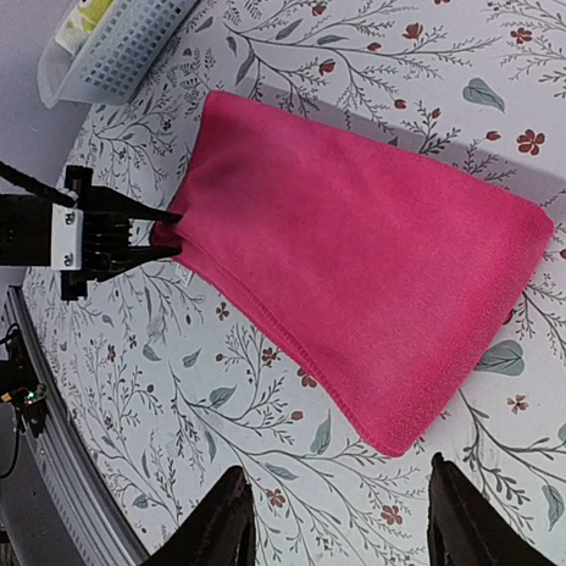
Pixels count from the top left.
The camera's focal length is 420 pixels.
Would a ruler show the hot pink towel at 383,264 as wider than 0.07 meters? yep
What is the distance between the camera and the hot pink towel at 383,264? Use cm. around 23.5 centimeters
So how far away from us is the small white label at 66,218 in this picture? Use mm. around 215 millimeters
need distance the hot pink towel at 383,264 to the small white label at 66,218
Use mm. around 193 millimeters
